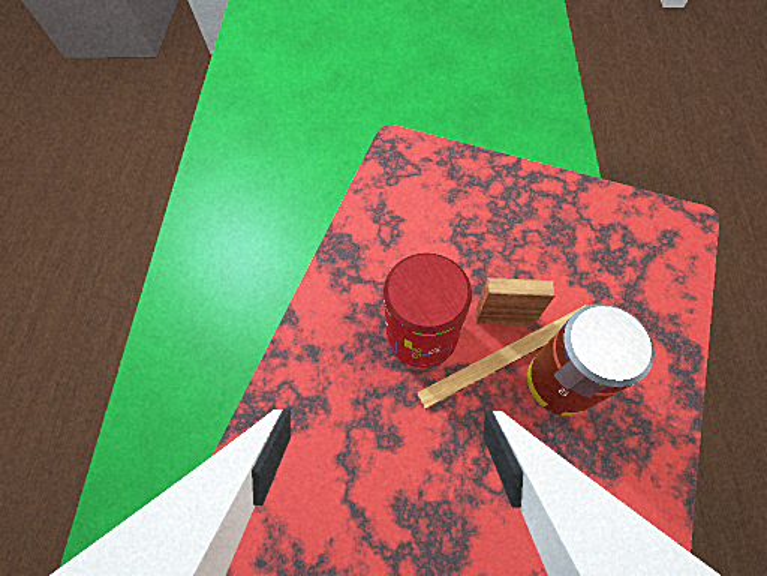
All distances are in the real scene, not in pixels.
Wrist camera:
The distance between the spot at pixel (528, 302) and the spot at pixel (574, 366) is 9.6 cm.
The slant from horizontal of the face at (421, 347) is 90°.
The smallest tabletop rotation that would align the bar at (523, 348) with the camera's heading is 67°.
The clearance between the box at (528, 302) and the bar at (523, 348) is 0.7 cm.
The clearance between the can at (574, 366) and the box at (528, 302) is 2.9 cm.
